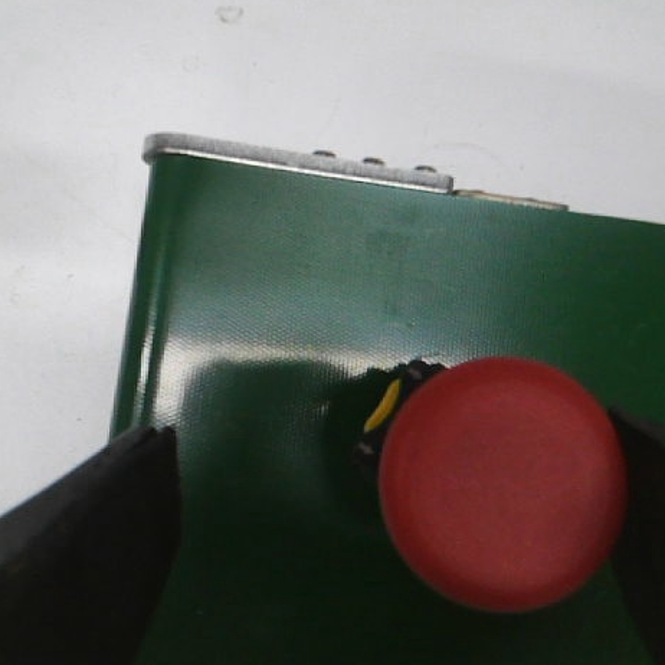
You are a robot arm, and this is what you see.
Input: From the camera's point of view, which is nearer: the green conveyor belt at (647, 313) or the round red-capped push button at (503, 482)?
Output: the round red-capped push button
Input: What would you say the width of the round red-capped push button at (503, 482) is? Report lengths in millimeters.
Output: 38 mm
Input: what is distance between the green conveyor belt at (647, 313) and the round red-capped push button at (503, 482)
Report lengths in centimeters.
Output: 10.2 cm
